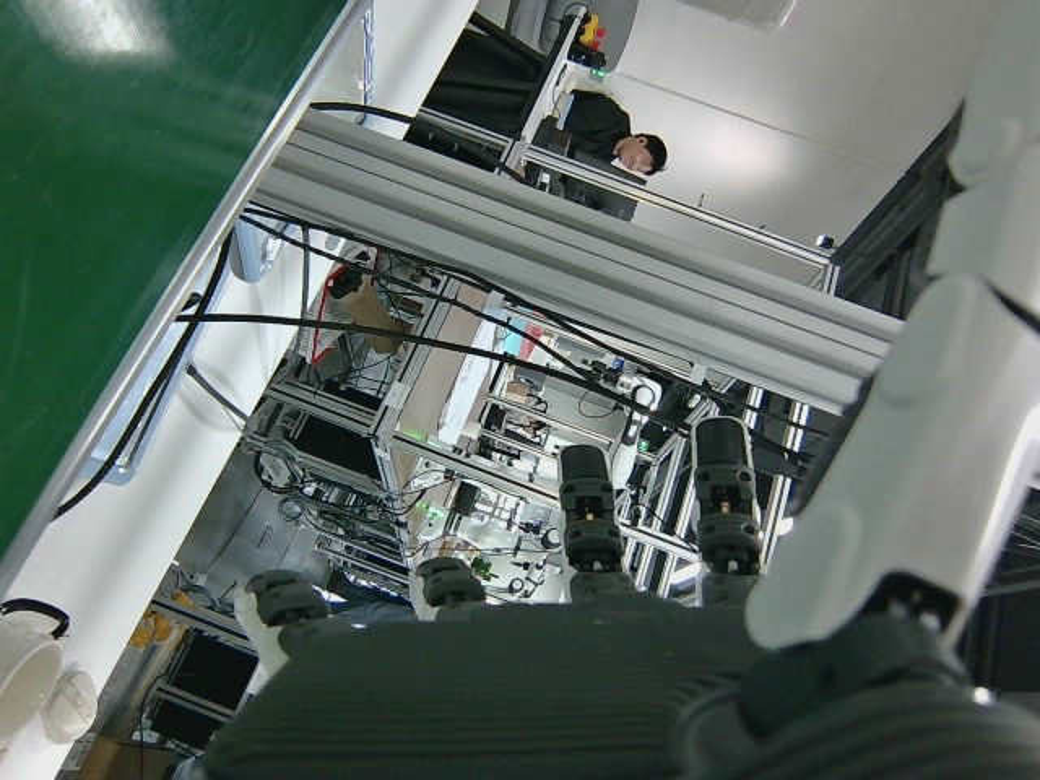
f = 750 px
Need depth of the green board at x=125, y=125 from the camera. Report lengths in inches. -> 8.5
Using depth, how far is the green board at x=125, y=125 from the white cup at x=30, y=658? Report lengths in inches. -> 23.6
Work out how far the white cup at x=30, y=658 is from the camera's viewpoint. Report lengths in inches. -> 25.0
